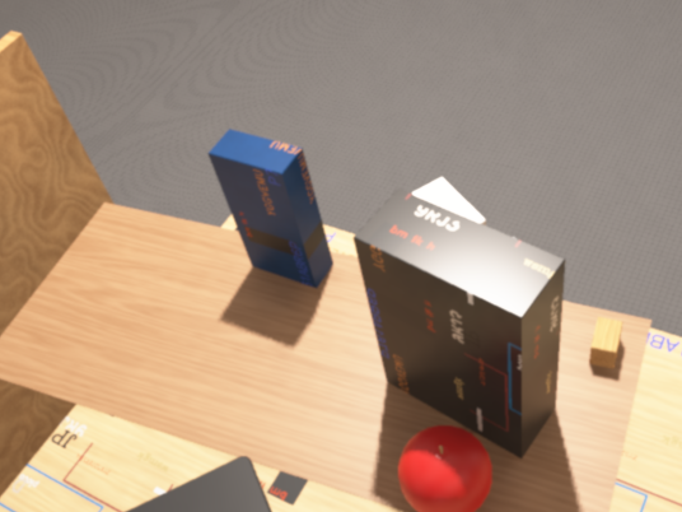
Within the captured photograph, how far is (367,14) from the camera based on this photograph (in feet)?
8.933

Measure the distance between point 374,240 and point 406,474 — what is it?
0.205 metres

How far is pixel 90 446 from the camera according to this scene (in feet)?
2.747

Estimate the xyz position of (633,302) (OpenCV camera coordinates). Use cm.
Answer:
(65.4, 10.4, 181.1)

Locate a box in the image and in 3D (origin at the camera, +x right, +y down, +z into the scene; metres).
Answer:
(272, 205), at (-0.070, -0.052, 0.837)

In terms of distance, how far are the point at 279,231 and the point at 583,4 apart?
203.6cm

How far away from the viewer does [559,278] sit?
616 mm

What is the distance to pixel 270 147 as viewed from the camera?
2.674ft

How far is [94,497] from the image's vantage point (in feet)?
2.620

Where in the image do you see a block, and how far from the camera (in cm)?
(606, 343), 77.9 cm

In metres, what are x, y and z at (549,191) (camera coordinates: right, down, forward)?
(0.531, -0.164, 2.070)

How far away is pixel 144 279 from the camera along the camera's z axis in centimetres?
97.6

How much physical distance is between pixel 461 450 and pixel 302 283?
0.314m

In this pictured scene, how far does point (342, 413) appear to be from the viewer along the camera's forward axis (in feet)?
2.664

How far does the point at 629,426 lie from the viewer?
2.468ft
